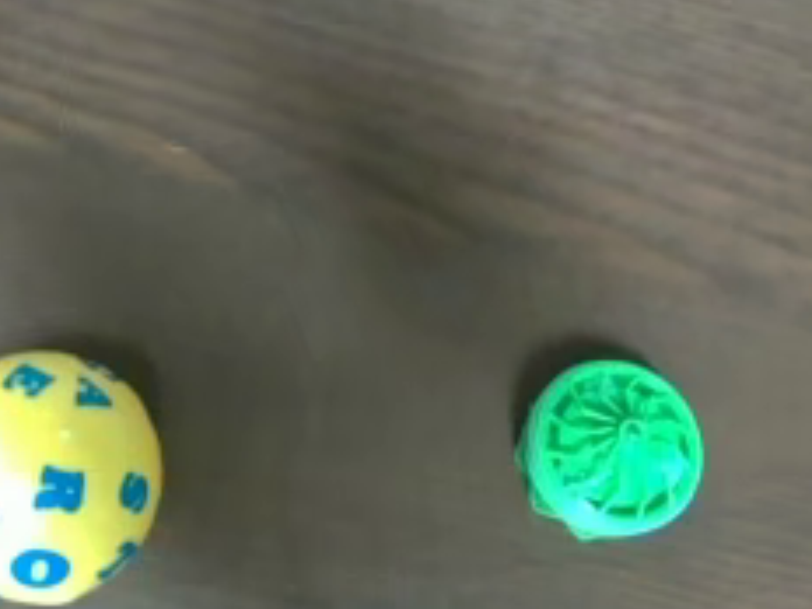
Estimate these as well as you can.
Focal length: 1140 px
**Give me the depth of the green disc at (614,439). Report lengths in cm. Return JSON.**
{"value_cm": 32.6}

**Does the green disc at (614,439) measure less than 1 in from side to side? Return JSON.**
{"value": false}

